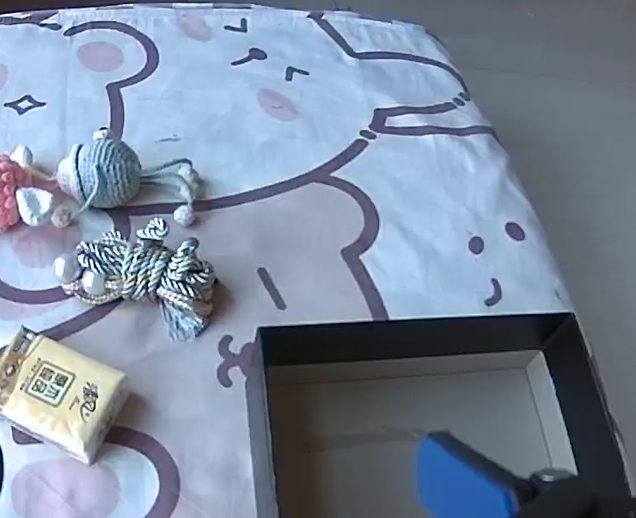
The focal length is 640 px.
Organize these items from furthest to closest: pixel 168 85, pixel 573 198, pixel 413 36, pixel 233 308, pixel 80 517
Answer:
pixel 573 198 > pixel 413 36 > pixel 168 85 > pixel 233 308 > pixel 80 517

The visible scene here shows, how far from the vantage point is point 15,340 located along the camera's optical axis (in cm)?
33.3

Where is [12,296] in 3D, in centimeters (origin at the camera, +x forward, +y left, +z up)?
(37.6, 19.5, -2.4)

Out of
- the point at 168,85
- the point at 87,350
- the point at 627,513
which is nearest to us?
the point at 627,513

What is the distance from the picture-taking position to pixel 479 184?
20.47 inches

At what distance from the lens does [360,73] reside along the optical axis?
0.59 m

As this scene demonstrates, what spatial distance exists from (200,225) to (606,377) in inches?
18.29

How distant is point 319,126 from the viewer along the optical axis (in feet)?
1.73

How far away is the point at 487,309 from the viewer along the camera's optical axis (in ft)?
1.45

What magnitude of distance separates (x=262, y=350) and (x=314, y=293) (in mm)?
114

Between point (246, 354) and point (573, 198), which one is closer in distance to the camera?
point (246, 354)

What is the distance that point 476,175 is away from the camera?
1.724 ft

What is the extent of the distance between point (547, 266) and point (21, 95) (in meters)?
0.46

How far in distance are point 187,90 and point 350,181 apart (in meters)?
0.17

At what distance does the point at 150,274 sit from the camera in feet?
1.22

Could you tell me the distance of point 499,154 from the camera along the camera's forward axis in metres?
0.56

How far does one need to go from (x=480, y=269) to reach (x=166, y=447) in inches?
10.11

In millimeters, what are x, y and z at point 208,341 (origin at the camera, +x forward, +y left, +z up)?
(385, 67, -50)

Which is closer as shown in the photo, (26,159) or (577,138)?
(26,159)

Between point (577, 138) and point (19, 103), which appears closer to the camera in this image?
point (19, 103)

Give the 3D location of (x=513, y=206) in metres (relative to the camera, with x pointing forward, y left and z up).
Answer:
(0.514, -0.163, 0.043)

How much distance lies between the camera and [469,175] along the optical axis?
52.4cm

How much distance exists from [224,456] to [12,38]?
45.1cm
